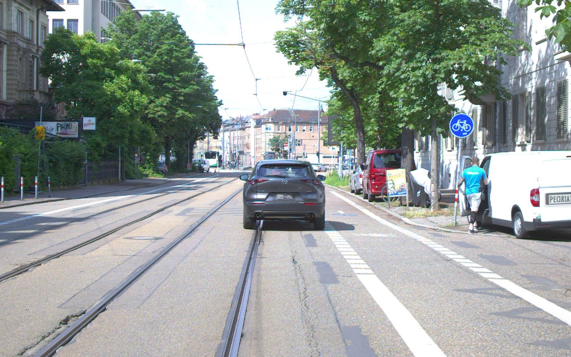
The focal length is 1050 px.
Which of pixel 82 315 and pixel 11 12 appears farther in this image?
pixel 11 12

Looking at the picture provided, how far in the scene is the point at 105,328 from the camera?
374 inches

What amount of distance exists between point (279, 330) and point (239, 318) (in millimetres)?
866

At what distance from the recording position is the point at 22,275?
13759mm

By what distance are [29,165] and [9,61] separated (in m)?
21.5

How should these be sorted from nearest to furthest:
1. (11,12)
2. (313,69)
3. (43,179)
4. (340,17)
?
(340,17) → (43,179) → (313,69) → (11,12)

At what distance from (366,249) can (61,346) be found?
975 centimetres

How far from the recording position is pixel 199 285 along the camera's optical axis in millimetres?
12591

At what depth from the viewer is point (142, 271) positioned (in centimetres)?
1411

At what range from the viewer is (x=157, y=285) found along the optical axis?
1261 cm

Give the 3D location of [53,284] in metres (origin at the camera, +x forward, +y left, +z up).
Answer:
(12.58, 2.78, -1.26)

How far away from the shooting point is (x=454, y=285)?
13.1 m

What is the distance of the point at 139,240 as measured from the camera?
19313 millimetres

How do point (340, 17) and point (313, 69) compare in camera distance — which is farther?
point (313, 69)

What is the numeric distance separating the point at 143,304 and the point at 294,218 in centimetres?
1189

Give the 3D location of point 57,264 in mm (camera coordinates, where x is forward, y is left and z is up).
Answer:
(15008, 3252, -1221)

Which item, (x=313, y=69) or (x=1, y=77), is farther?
(x=1, y=77)

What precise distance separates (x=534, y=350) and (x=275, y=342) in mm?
2131

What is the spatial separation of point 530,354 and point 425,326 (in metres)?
1.36

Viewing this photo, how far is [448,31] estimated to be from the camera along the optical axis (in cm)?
2912

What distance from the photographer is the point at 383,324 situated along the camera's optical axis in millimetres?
9778

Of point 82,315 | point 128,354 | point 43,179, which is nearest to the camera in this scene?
point 128,354

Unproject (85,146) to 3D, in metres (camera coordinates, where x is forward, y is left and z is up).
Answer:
(57.17, 10.91, 1.76)
